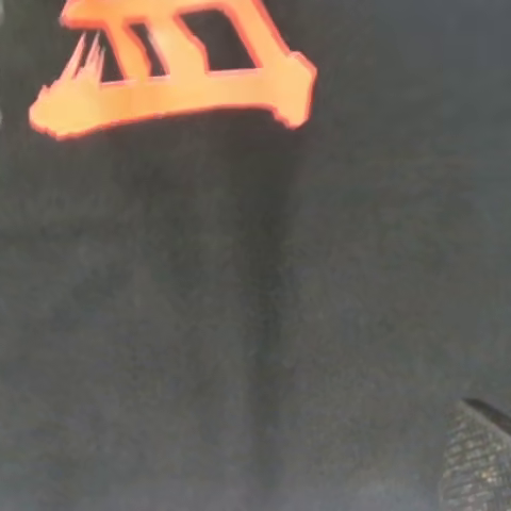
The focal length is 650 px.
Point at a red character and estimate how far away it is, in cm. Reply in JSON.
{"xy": [170, 75], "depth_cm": 14.5}
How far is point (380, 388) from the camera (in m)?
0.159
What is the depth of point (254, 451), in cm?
16.7
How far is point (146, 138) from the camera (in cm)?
15.0
